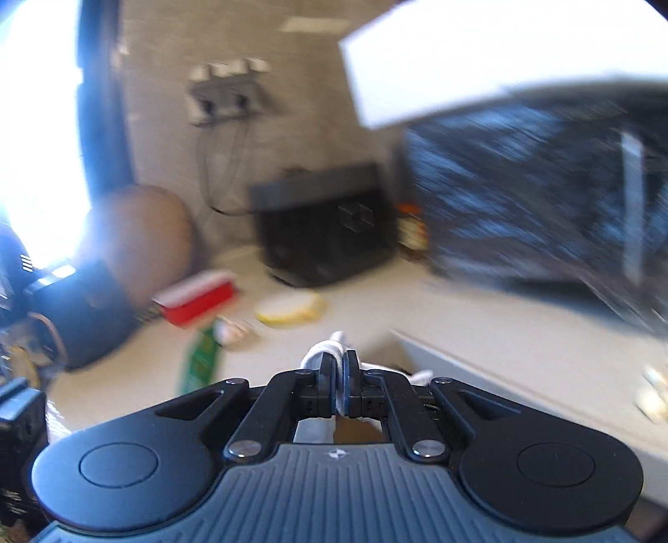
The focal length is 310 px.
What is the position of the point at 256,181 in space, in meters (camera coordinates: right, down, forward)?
(-0.217, -0.292, 0.823)

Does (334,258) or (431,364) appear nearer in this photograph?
(431,364)

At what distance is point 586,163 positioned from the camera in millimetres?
218

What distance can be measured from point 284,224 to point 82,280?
0.393 m

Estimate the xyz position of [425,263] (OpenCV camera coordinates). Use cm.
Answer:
(17.4, -4.5, 59.0)

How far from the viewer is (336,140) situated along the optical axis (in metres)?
0.828

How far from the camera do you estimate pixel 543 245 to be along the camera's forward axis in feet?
1.019

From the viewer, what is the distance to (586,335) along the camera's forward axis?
0.264 metres

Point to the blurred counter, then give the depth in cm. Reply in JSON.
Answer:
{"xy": [368, 317], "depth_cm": 44.6}

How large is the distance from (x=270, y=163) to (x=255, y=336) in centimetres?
56.4

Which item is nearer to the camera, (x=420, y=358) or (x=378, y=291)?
(x=420, y=358)

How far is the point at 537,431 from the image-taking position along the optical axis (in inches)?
2.19

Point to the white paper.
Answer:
(323, 351)

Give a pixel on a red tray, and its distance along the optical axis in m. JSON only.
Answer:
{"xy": [196, 296], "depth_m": 0.569}

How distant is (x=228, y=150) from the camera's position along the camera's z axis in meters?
0.766

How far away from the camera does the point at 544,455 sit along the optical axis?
0.157 feet

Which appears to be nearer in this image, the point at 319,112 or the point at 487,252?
the point at 487,252

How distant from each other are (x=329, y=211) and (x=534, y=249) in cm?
33.4

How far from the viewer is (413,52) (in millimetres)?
326

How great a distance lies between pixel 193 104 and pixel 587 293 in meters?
0.928
